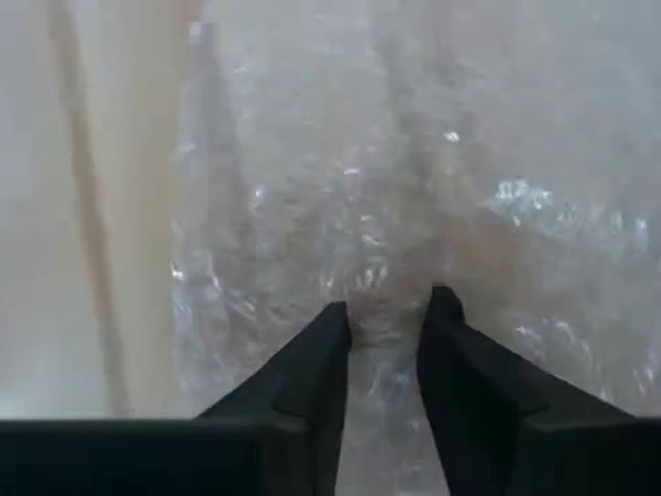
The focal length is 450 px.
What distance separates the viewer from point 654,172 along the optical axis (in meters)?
0.080

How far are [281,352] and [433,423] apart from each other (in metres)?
0.036

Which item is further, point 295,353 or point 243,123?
point 243,123

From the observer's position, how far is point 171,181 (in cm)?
10.1

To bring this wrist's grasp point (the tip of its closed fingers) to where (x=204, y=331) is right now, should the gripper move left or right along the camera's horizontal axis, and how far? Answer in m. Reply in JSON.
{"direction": "left", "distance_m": 0.041}

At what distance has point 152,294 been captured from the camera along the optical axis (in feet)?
0.333

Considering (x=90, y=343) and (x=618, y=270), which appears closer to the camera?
(x=618, y=270)

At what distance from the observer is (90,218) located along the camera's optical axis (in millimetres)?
105

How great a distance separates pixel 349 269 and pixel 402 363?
0.023 metres

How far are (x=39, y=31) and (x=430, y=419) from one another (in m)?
0.125

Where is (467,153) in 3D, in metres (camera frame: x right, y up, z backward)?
(0.027, 0.019, -0.087)

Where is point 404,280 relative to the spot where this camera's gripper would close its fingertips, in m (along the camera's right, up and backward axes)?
(0.001, 0.012, 0.017)

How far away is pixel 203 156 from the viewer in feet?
0.327

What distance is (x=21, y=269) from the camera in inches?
4.20

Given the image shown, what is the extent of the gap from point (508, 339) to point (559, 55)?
0.056 m

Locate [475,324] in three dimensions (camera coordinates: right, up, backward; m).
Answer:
(0.029, -0.015, -0.088)

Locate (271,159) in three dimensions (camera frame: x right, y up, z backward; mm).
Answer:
(-13, 19, -97)

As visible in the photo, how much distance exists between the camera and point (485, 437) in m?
0.065

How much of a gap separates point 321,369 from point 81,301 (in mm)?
66

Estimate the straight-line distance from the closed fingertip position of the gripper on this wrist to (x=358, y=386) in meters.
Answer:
0.020

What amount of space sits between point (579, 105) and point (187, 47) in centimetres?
8.3

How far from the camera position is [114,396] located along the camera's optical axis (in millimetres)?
102

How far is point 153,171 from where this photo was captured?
0.102 m
